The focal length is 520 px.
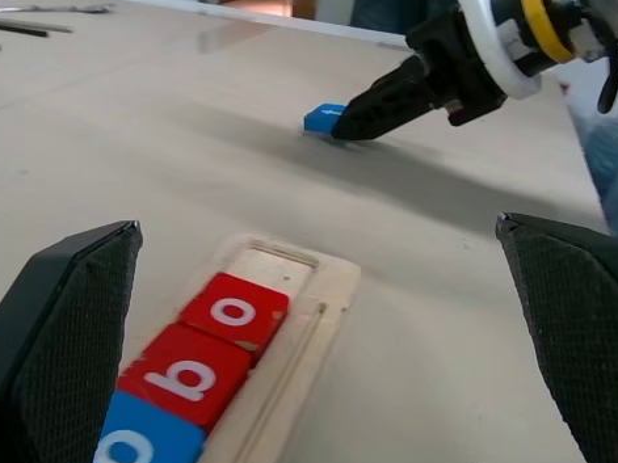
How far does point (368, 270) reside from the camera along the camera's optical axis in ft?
0.77

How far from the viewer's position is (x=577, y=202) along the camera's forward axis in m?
0.32

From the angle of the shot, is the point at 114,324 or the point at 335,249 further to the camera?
the point at 335,249

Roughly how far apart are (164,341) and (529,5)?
0.22 meters

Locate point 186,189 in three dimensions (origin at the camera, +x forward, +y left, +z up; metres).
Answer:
(0.275, 0.065, 0.023)

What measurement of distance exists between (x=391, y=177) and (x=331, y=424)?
0.615ft

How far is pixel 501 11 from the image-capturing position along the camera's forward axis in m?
0.26

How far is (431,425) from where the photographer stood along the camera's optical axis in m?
0.17

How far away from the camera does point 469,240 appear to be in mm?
265

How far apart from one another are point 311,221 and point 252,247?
0.138 feet

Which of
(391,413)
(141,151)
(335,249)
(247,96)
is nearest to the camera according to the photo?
(391,413)

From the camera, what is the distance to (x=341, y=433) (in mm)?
160

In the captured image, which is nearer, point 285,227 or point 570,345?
point 570,345

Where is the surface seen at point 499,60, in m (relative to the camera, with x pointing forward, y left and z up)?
(0.260, -0.095, 0.086)

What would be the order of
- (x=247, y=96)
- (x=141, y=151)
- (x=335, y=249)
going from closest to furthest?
(x=335, y=249) → (x=141, y=151) → (x=247, y=96)

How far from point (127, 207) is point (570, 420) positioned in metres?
0.22

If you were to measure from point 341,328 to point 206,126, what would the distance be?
20.7cm

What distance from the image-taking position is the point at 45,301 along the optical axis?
0.215 ft

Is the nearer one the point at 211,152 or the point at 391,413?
the point at 391,413

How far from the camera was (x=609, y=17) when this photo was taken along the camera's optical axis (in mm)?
241

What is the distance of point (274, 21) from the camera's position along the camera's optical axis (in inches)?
29.35

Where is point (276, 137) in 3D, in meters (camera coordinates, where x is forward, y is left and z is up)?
(0.354, 0.022, 0.065)

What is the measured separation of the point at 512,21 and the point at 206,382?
8.76 inches
